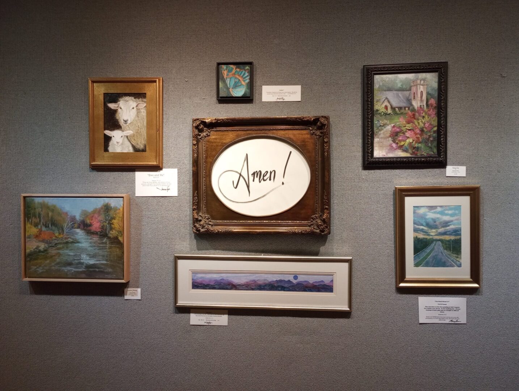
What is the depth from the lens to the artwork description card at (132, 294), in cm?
213.8
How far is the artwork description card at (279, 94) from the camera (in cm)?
205.1
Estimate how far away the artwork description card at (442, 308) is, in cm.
201.5
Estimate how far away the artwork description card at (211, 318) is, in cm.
210.8
